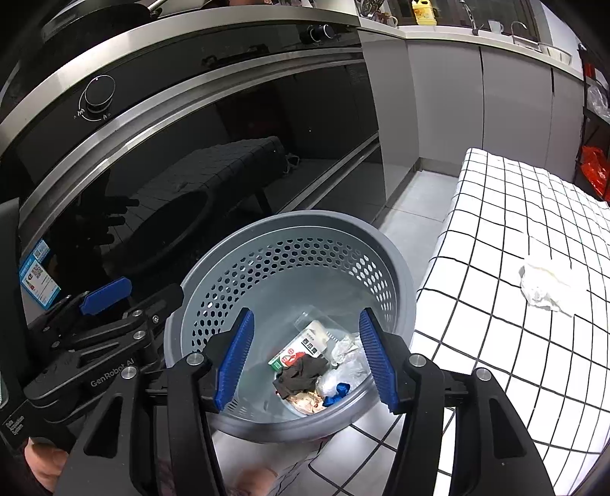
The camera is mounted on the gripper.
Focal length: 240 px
I'd like the distance from the camera to the point located at (300, 349). I need it in centimeters. Return JSON.
Answer:
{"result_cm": 40.5}
Tell me the distance from the camera to pixel (489, 137). I need it in centimeters. Return JSON.
Answer:
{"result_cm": 73.1}
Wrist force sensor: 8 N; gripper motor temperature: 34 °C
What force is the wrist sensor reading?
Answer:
8 N
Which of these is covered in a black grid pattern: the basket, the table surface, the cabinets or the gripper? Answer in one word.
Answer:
Table
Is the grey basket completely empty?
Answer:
No, it has items inside.
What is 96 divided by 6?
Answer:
It is 16.
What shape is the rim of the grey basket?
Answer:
The rim of the basket is round.
The dark crumpled rag located at (300, 374) — depth, in centimeters? Return JSON.
Answer:
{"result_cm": 35.3}
Can you tell how far the grey perforated trash basket located at (289, 221) is from the camera, in centimeters? Return JSON.
Answer:
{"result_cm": 31.0}
